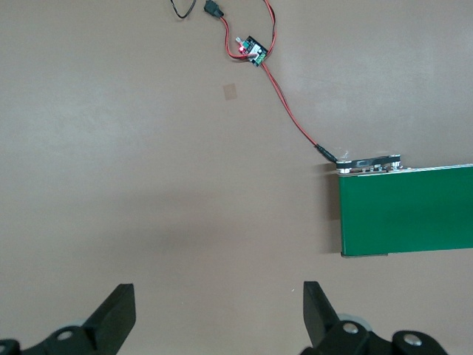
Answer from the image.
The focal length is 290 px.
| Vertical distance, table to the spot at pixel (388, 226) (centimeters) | 6.9 |
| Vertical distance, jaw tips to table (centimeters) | 43.0 |
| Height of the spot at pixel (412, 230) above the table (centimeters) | 7.0 |
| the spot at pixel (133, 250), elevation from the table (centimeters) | 0.0 |
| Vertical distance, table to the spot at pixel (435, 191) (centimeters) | 6.8 |
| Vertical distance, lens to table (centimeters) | 58.2 |
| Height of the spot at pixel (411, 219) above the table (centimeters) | 6.9 |
